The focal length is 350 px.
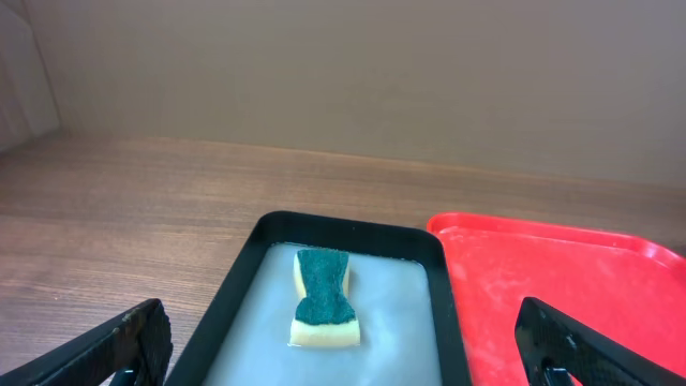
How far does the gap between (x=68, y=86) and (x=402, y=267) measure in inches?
25.67

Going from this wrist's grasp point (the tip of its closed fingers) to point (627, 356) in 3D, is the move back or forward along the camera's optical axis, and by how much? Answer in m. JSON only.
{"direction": "back", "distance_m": 0.031}

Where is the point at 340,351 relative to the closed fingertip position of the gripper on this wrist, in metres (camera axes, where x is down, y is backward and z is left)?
(0.092, -0.183, 0.002)

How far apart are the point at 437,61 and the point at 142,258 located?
48.9cm

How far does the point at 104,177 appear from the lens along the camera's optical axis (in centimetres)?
49.0

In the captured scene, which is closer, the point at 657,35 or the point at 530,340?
the point at 530,340

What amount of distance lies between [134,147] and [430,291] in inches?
20.99

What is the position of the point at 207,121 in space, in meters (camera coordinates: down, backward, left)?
(-0.129, -0.622, 0.246)

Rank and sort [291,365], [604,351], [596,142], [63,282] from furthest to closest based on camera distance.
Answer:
[596,142]
[63,282]
[291,365]
[604,351]

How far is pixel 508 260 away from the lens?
1.323 feet

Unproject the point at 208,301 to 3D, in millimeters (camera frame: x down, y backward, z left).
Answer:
(98, -313, 123)

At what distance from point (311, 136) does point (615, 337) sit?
49.7cm

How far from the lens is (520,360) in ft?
0.944

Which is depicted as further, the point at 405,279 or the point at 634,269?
the point at 634,269

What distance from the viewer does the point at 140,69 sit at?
58.2 cm

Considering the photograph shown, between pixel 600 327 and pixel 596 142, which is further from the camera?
pixel 596 142

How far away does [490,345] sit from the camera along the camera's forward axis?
0.298 m

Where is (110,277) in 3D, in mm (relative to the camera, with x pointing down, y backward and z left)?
(79, -328, 222)

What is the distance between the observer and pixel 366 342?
0.287m

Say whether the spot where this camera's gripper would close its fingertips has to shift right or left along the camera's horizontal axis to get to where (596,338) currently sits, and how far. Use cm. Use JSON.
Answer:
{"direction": "right", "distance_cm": 5.2}

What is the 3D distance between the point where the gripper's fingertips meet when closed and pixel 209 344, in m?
0.200

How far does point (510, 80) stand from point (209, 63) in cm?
49.1

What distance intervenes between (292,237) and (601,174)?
1.917ft

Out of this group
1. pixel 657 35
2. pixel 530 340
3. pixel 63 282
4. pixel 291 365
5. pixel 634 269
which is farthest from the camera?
pixel 657 35

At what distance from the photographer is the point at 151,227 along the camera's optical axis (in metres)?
0.399

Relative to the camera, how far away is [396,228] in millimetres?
370

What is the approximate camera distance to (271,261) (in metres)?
0.361
